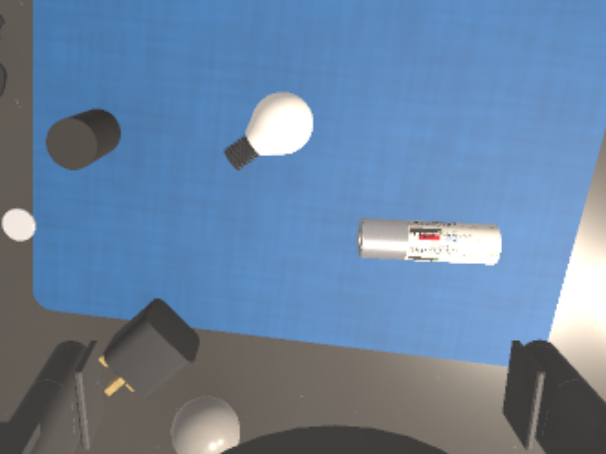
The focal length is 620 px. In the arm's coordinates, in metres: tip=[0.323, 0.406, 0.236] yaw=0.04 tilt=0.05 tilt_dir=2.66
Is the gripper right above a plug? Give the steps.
Plug: at (151, 350)
Spot straight below the gripper: (295, 192)
Gap right in the image ≈ -0.076 m
Gap up in the image ≈ -0.079 m
Image right, in the arm's axes = (cos(yaw), sin(yaw)) = (cos(0.04), sin(0.04)) = (0.999, 0.040)
Image up, in the arm's axes = (-sin(yaw), cos(yaw)) = (-0.040, 0.999)
Move = gap right * image right + gap up * image up = -0.076 * (0.999, 0.040) + (-0.079) * (-0.040, 0.999) = (-0.073, -0.082) m
Target = tip + move = (0.323, 0.406) + (-0.073, -0.082) = (0.250, 0.324) m
Distance to move = sqrt((-0.073)^2 + (-0.082)^2) = 0.110 m
Lined up (within 0.02 m)? 0.110 >= 0.02, so no
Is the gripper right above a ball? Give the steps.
Ball: at (204, 429)
Spot straight below the gripper: (295, 192)
Gap right in the image ≈ -0.049 m
Gap up in the image ≈ -0.126 m
Image right, in the arm's axes = (cos(yaw), sin(yaw)) = (cos(0.04), sin(0.04)) = (0.999, 0.040)
Image up, in the arm's axes = (-sin(yaw), cos(yaw)) = (-0.040, 0.999)
Move = gap right * image right + gap up * image up = -0.049 * (0.999, 0.040) + (-0.126) * (-0.040, 0.999) = (-0.044, -0.128) m
Target = tip + move = (0.323, 0.406) + (-0.044, -0.128) = (0.279, 0.278) m
Distance to move = sqrt((-0.044)^2 + (-0.128)^2) = 0.135 m
Lined up (within 0.02 m)? 0.135 >= 0.02, so no
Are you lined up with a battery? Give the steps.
Battery: at (429, 240)
Spot straight below the gripper: (295, 192)
Gap right in the image ≈ 0.068 m
Gap up in the image ≈ -0.020 m
Image right, in the arm's axes = (cos(yaw), sin(yaw)) = (cos(0.04), sin(0.04)) = (0.999, 0.040)
Image up, in the arm's axes = (-sin(yaw), cos(yaw)) = (-0.040, 0.999)
Move = gap right * image right + gap up * image up = 0.068 * (0.999, 0.040) + (-0.020) * (-0.040, 0.999) = (0.069, -0.017) m
Target = tip + move = (0.323, 0.406) + (0.069, -0.017) = (0.392, 0.389) m
Distance to move = sqrt(0.069^2 + (-0.017)^2) = 0.071 m
Lined up (within 0.02 m)? 0.071 >= 0.02, so no
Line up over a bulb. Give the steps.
Bulb: at (273, 129)
Spot straight below the gripper: (295, 192)
Gap right in the image ≈ -0.011 m
Gap up in the image ≈ 0.038 m
Image right, in the arm's axes = (cos(yaw), sin(yaw)) = (cos(0.04), sin(0.04)) = (0.999, 0.040)
Image up, in the arm's axes = (-sin(yaw), cos(yaw)) = (-0.040, 0.999)
Move = gap right * image right + gap up * image up = -0.011 * (0.999, 0.040) + 0.038 * (-0.040, 0.999) = (-0.013, 0.038) m
Target = tip + move = (0.323, 0.406) + (-0.013, 0.038) = (0.310, 0.444) m
Distance to move = sqrt((-0.013)^2 + 0.038^2) = 0.040 m
Lined up to begin with (within 0.02 m)? 0.040 >= 0.02, so no
